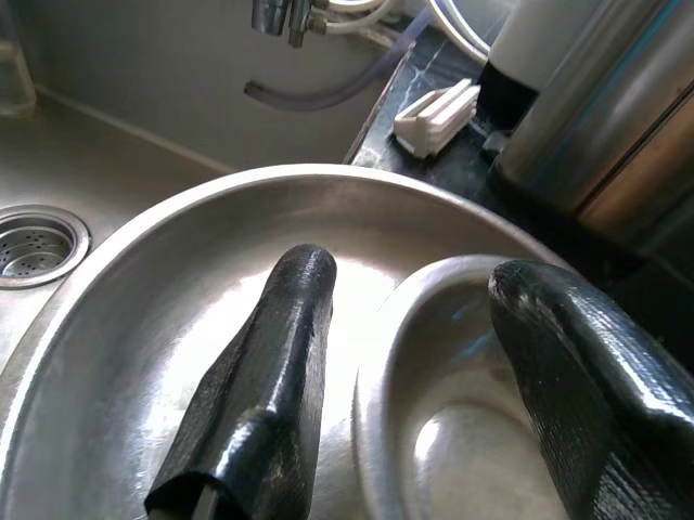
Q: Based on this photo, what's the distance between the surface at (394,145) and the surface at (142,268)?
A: Looks like 6.9 in.
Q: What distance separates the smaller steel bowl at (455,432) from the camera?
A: About 5.4 in from the camera.
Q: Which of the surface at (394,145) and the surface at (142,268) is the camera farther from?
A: I'd go with the surface at (394,145).
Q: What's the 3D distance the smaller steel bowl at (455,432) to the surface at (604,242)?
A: Roughly 6.5 in in a straight line.
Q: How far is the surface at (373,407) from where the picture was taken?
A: 3.8 in from the camera.
